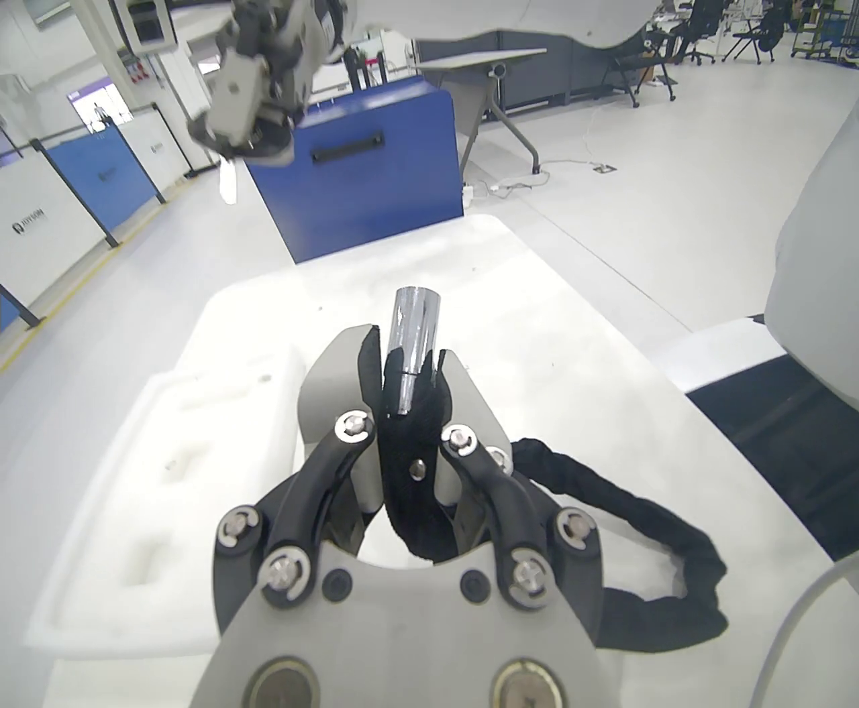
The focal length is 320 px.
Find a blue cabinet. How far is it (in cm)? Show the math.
Location: (362, 168)
Edge pixels: (261, 196), (456, 140)
Span in the image = √((456 − 261)² + (196 − 140)²) = 203 px
Actual span ≈ 40.1 cm
Depth = focal length × actual span ÷ span in the image = 320 × 40.1 ÷ 203 = 63.2 cm
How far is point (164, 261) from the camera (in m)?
2.652
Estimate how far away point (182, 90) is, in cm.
436.9
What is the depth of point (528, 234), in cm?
179.9
